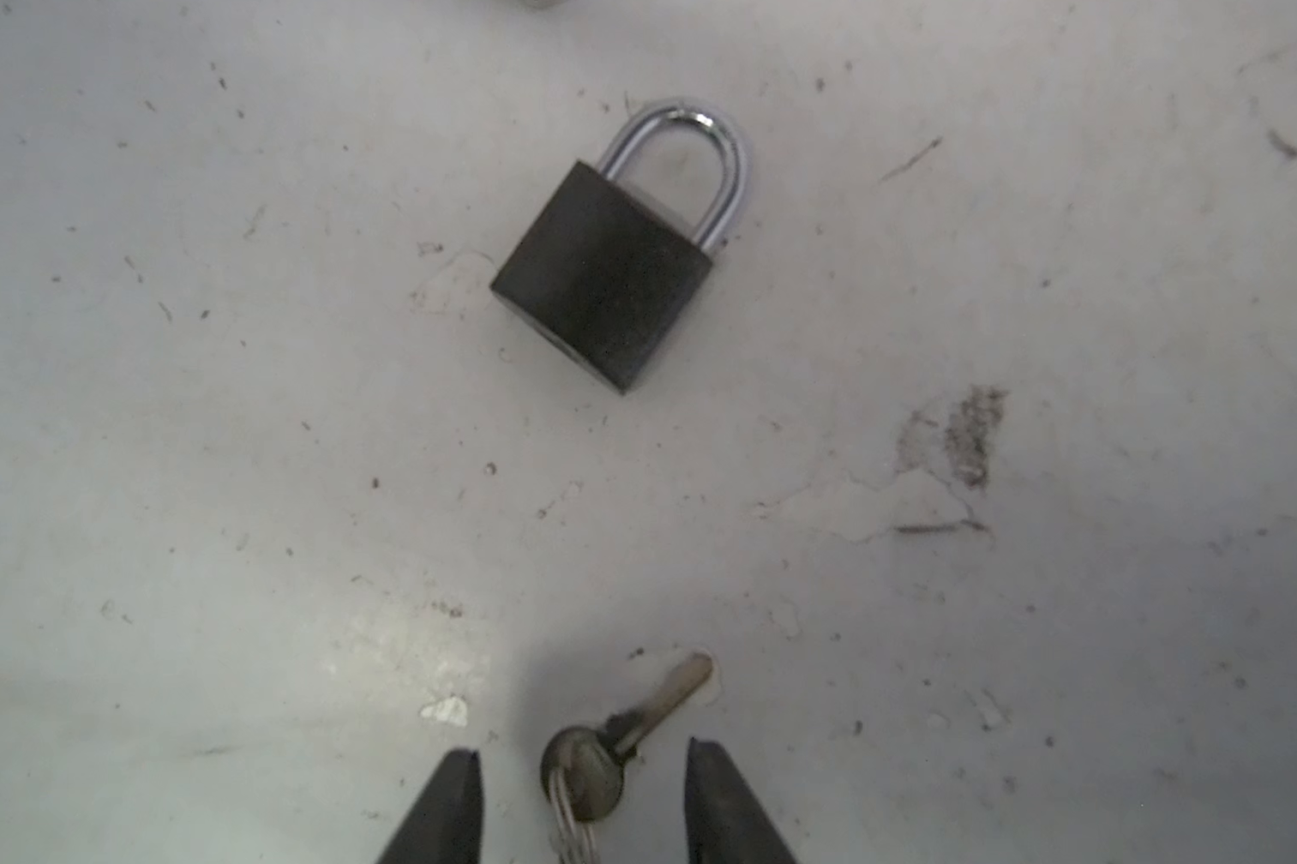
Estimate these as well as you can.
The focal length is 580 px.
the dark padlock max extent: 56 millimeters
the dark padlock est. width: 31 millimeters
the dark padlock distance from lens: 104 millimeters
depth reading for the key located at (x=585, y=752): 111 millimeters
